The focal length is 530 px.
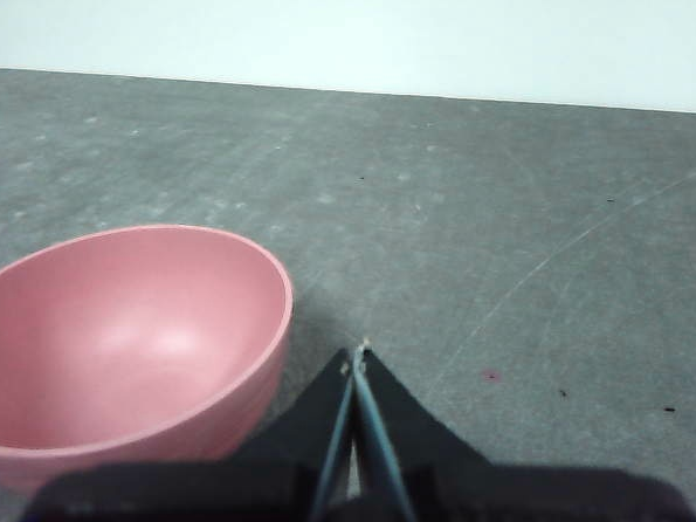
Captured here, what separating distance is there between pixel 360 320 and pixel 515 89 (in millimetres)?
509

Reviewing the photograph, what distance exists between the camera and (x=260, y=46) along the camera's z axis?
75.7 centimetres

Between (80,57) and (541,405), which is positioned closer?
(541,405)

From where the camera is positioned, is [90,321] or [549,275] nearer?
[90,321]

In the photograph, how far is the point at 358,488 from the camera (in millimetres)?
235

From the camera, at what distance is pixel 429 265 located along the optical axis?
38.5 cm

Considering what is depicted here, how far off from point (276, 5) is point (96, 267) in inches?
22.07

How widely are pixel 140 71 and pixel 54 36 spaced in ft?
0.472

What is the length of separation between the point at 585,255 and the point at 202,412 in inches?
12.33

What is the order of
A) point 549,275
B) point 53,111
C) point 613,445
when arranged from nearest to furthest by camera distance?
point 613,445 → point 549,275 → point 53,111

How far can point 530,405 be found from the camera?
10.87 inches

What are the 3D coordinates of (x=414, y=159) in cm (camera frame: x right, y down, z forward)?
(7.0, -10.6, 55.1)

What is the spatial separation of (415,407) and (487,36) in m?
0.686

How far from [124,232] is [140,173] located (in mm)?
258

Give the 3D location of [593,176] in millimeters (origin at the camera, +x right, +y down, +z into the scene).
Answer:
(238, -82, 509)

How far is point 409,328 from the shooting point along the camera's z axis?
0.328 metres

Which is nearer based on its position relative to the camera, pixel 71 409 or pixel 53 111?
pixel 71 409

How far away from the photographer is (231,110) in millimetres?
685

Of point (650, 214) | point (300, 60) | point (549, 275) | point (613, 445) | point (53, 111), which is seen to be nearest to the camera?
point (613, 445)

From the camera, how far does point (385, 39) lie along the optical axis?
0.714 m

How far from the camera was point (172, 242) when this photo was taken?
29.3cm

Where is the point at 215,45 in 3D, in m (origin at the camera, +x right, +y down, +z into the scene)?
(-0.192, -0.314, 0.770)

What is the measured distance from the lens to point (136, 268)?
0.294m
